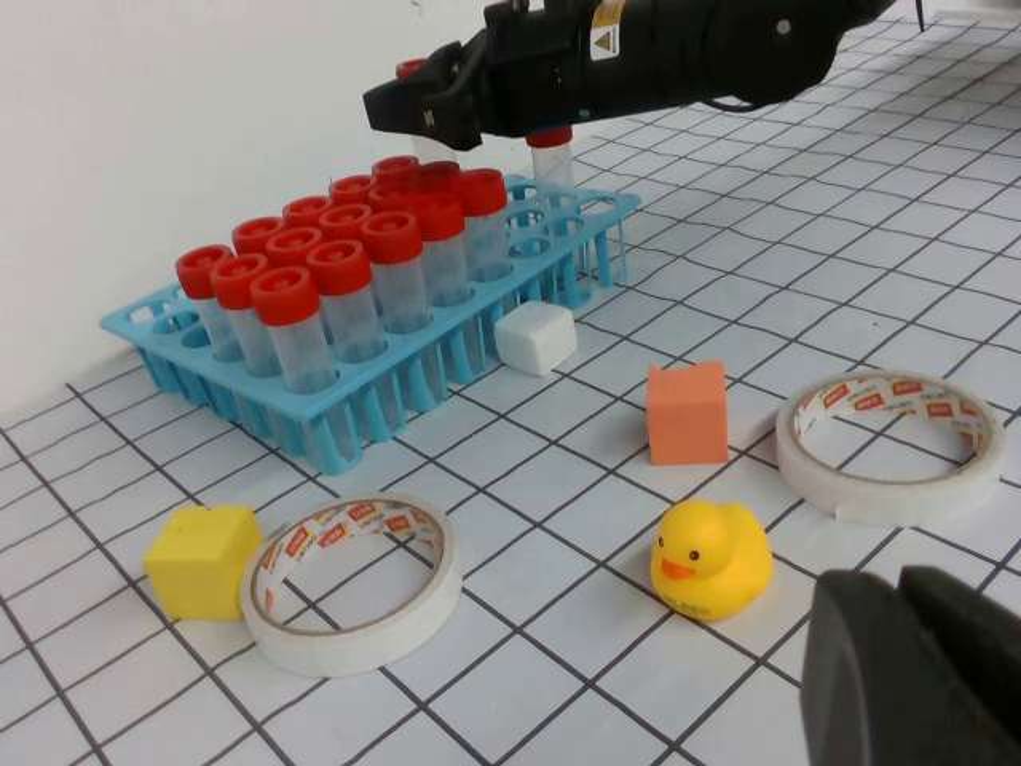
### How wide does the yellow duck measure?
The yellow duck: about 5.0cm.

